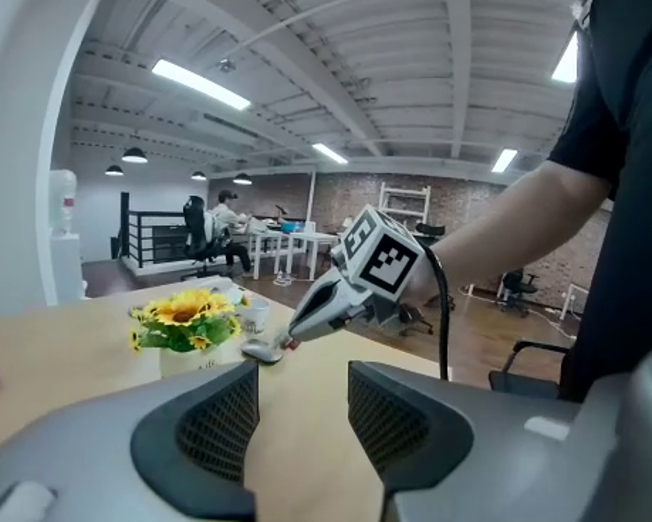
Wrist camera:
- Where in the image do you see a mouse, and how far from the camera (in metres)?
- x=262, y=351, 0.46 m
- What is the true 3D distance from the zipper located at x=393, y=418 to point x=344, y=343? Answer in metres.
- Not in this picture.
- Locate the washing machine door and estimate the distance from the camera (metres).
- Not in view.
